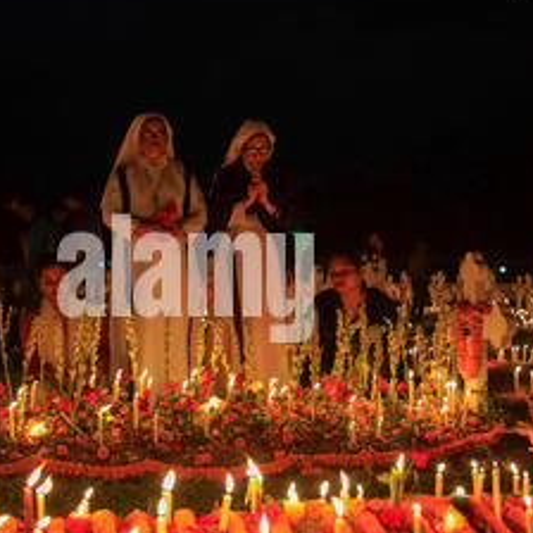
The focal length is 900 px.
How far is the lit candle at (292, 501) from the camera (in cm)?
514.1
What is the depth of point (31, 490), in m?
4.848
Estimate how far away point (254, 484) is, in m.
5.076
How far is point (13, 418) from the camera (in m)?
7.375
